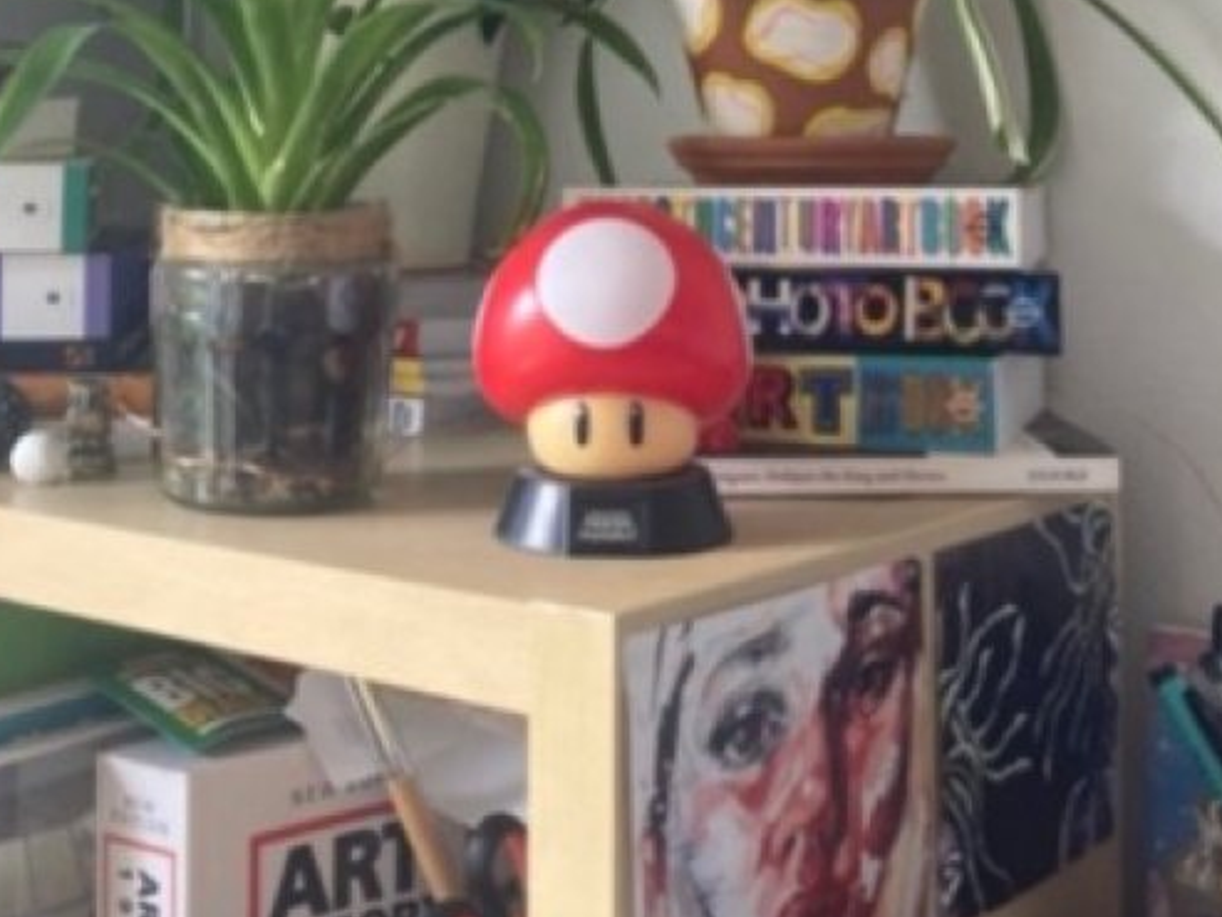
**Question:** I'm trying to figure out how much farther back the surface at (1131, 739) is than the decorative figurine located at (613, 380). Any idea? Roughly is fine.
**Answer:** by 0.2m

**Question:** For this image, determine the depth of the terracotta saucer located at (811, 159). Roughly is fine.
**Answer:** I'd estimate 1.2m.

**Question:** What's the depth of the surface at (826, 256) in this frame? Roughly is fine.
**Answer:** 1.2m or so.

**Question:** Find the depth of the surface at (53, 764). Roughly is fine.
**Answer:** The surface at (53, 764) sits about 1.2m away.

